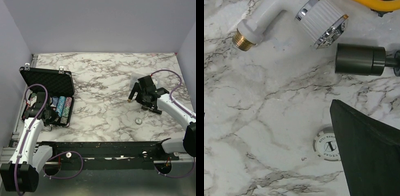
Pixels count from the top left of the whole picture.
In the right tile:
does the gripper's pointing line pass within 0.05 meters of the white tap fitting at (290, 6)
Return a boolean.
true
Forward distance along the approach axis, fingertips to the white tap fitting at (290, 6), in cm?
8.2 centimeters
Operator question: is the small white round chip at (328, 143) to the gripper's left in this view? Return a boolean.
false
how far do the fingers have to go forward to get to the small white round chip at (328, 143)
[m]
0.015 meters
